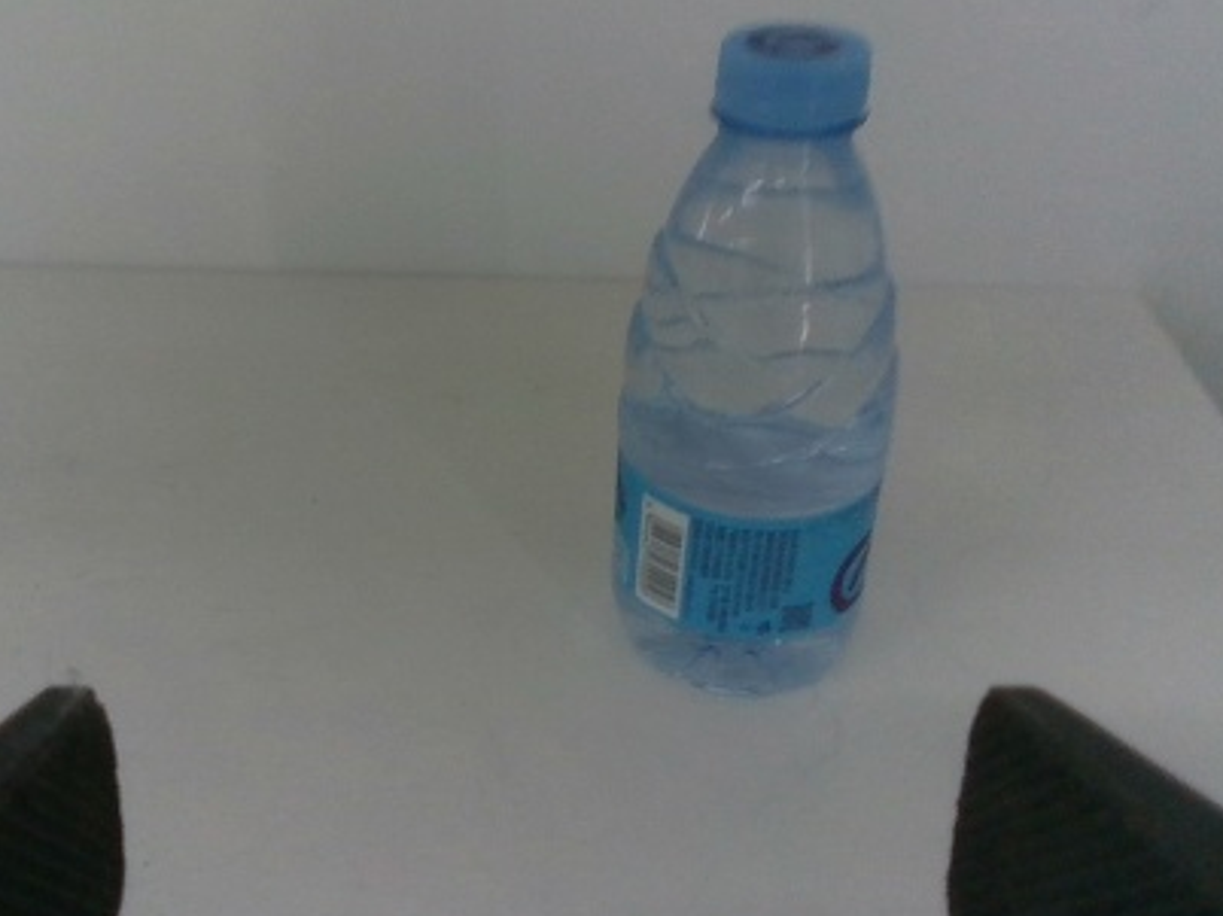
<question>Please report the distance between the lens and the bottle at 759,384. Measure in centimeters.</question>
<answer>About 30.3 centimeters</answer>
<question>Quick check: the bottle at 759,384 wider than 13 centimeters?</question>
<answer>No</answer>
